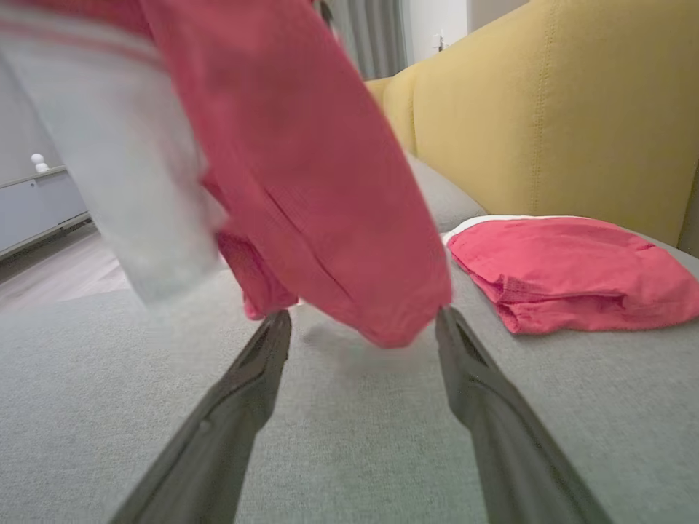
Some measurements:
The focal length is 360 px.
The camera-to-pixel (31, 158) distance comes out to 103 inches.
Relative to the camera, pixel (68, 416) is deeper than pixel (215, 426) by 8 inches.
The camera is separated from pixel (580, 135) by 22 inches.
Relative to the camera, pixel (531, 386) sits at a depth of 9 inches.
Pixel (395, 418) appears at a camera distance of 9 inches.
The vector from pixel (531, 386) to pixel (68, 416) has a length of 13 inches.
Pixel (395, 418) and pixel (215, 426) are 7 inches apart.
